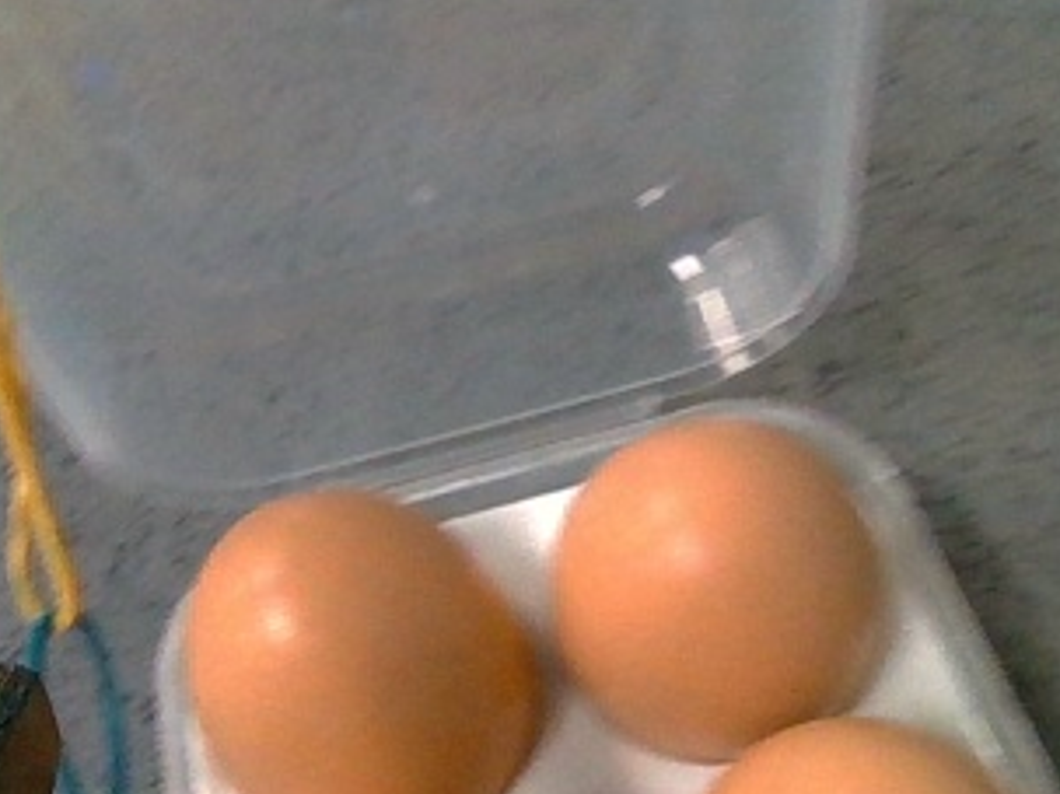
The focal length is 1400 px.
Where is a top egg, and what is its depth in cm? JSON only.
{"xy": [715, 554], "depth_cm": 15.9}
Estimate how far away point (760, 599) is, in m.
0.158
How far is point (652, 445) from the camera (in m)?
0.171
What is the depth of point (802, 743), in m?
0.143
